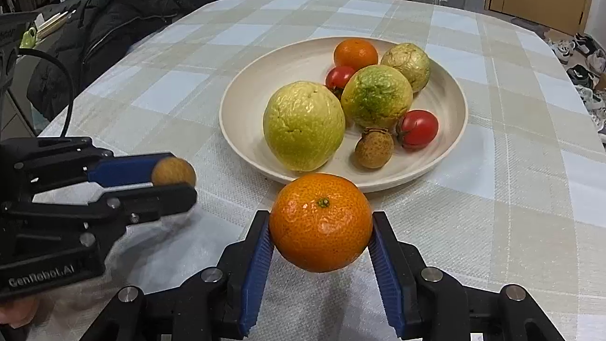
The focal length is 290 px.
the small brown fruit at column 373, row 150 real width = 22mm
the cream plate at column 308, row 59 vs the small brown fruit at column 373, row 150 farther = The cream plate
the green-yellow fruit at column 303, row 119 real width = 51mm
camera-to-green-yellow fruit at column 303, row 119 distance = 161mm
